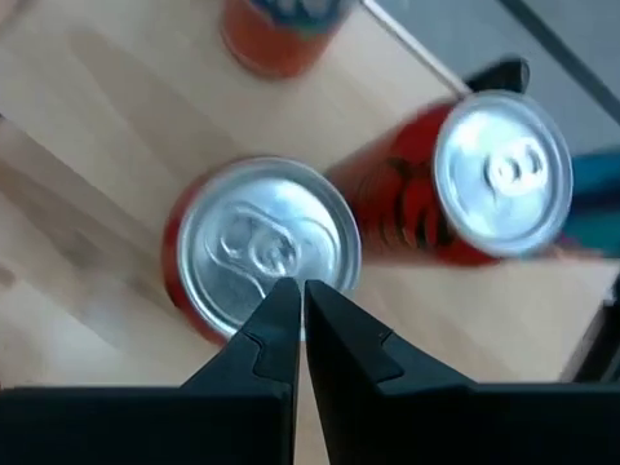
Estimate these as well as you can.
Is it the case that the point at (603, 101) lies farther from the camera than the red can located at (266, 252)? Yes
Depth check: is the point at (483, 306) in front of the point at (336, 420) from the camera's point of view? No
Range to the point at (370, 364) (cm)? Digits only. 6.5
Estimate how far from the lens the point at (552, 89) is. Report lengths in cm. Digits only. 145.9
